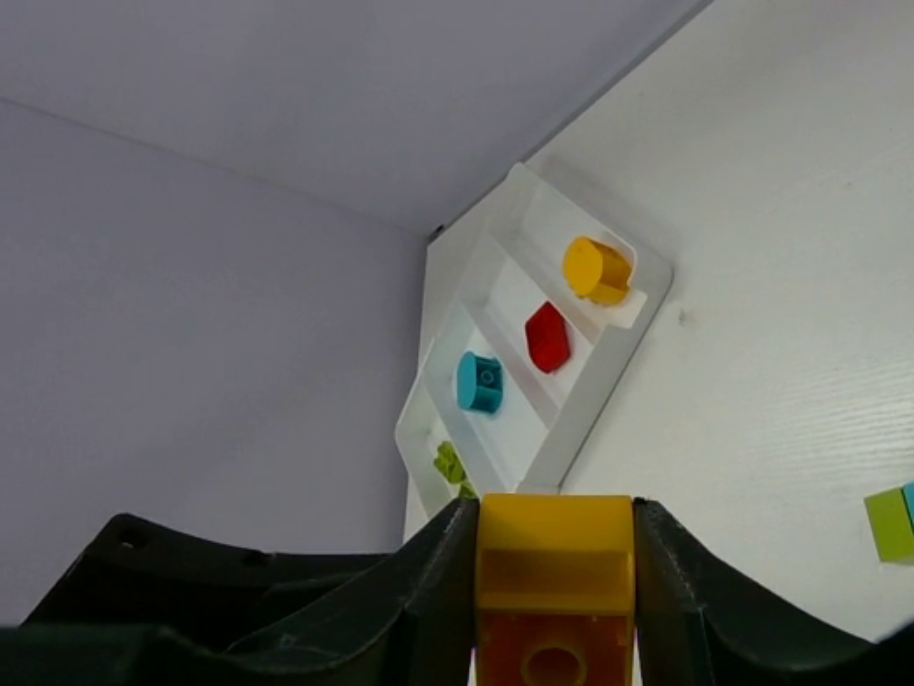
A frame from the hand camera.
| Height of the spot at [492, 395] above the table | 1.7 centimetres |
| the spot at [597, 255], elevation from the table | 3.6 centimetres |
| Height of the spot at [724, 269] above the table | 0.0 centimetres |
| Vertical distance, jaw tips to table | 25.5 centimetres |
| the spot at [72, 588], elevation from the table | 33.8 centimetres |
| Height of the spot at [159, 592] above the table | 31.9 centimetres |
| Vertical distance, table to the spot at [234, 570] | 30.2 centimetres |
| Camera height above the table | 34.1 centimetres |
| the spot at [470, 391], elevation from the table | 3.7 centimetres |
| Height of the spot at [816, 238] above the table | 0.0 centimetres |
